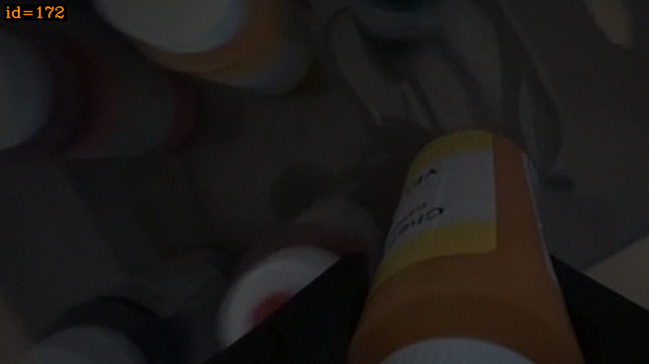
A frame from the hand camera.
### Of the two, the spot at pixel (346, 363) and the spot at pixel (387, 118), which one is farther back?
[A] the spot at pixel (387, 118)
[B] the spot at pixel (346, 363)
[A]

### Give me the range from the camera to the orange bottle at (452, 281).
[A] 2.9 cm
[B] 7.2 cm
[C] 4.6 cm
[B]

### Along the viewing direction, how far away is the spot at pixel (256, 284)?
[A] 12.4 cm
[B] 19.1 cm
[A]

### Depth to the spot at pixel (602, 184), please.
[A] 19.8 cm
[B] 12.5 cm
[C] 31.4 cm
[A]

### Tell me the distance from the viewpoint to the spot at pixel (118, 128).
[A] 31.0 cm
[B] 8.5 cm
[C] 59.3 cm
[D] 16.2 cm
[D]

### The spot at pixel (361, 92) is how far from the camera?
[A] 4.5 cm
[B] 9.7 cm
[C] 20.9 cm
[C]

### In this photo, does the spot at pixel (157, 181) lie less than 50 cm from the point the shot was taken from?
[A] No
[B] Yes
[B]

